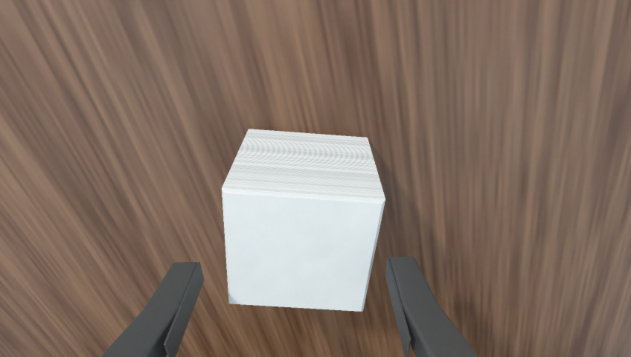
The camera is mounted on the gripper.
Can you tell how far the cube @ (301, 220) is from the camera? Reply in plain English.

The depth is 12 cm.

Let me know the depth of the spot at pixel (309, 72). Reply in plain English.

About 15 cm from the camera.

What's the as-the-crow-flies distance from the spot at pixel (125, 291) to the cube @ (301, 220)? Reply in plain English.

Approximately 15 cm.

